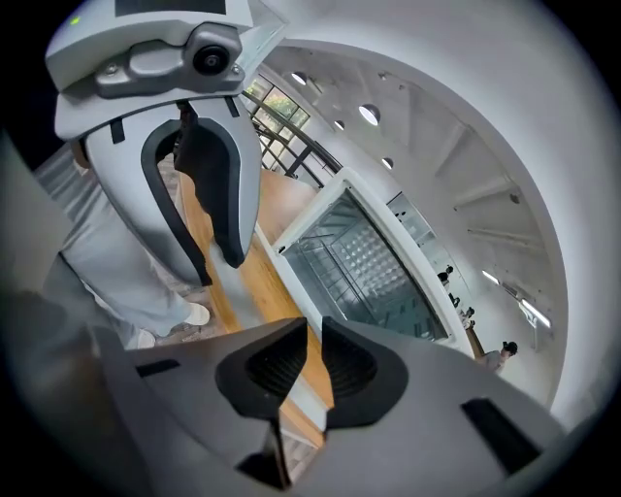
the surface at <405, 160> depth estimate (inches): 168.1
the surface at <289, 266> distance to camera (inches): 13.5
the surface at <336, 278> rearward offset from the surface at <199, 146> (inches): 15.5
